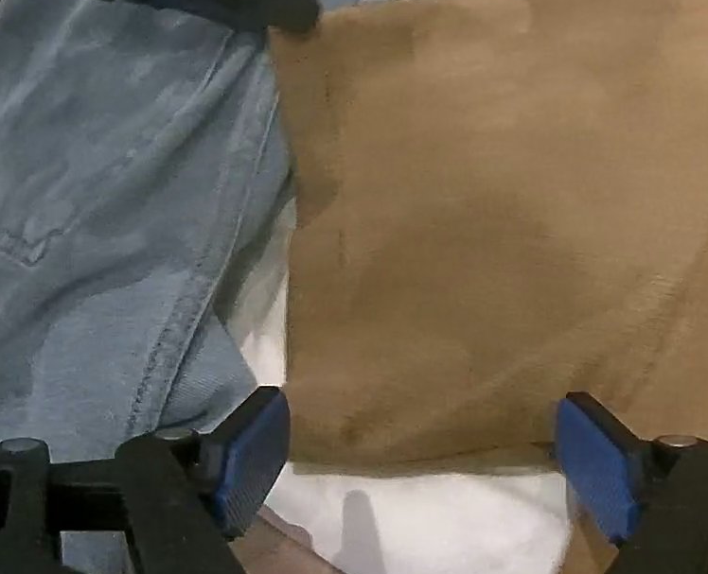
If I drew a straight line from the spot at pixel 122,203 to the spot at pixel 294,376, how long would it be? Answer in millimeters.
90 mm
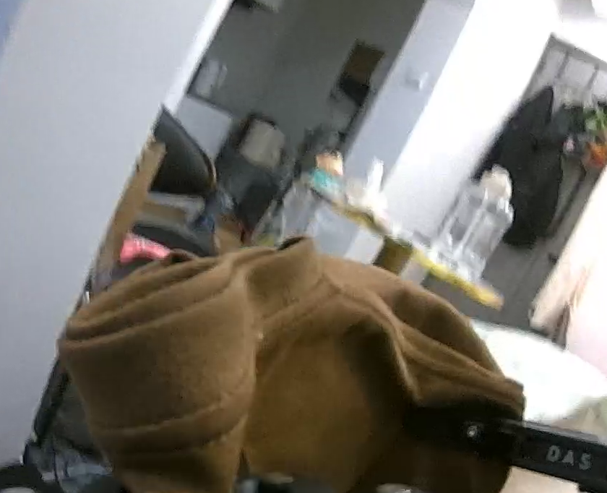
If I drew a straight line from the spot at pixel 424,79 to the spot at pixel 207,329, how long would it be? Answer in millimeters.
2216 mm
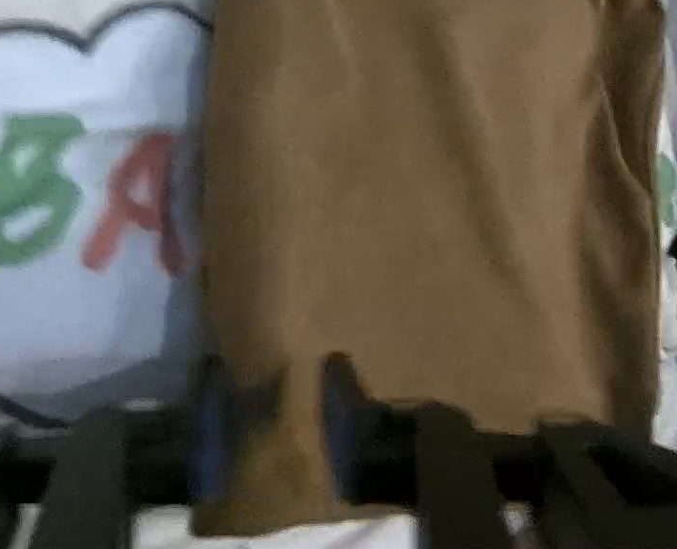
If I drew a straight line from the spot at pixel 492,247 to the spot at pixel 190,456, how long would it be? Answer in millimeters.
183 mm
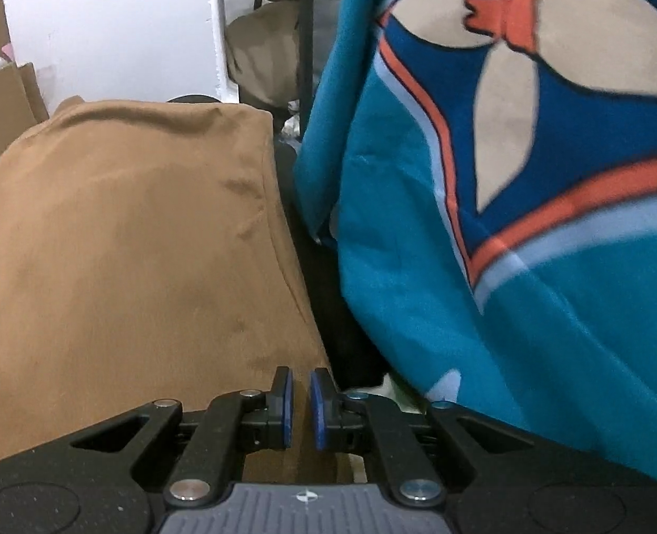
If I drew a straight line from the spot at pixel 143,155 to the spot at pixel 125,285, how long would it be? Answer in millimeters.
113 mm
